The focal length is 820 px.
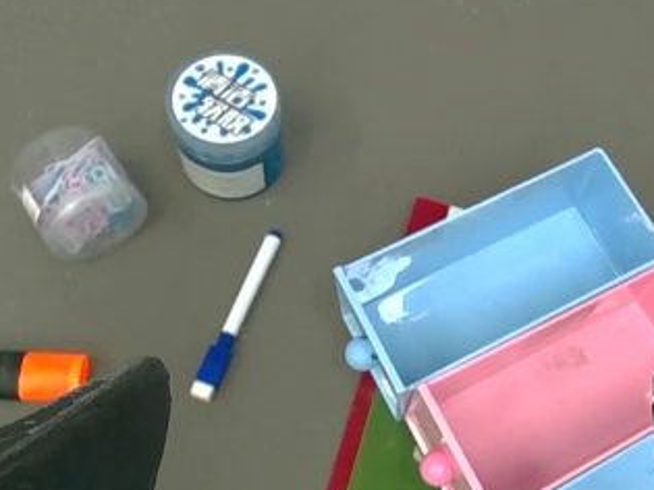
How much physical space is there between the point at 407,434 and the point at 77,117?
0.958 feet

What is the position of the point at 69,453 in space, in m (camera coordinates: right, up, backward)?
(-0.034, -0.028, -0.111)

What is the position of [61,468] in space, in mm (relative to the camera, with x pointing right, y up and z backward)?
(-34, -29, -109)

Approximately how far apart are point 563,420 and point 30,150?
345 mm

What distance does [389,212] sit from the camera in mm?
526

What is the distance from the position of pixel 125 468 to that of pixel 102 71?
1.536ft

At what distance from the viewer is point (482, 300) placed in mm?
490

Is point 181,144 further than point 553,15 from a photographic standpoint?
No

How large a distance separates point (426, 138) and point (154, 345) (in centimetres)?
22.0

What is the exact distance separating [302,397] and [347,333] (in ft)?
0.156

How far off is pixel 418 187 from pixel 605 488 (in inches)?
8.67

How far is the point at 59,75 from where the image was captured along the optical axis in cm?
55.8

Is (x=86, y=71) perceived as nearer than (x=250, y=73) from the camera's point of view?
No

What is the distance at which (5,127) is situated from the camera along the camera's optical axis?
0.543m

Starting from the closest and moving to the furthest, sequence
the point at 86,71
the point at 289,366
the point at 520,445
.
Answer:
the point at 520,445 < the point at 289,366 < the point at 86,71

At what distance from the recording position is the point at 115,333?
494mm

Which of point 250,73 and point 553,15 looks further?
point 553,15

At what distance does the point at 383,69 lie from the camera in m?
0.567

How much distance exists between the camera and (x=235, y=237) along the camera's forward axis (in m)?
0.518

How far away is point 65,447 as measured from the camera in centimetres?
11.0

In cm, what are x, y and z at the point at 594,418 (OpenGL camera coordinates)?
(15.7, -10.2, -46.1)

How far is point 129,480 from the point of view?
0.133 meters

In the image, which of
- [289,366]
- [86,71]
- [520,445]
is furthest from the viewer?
[86,71]
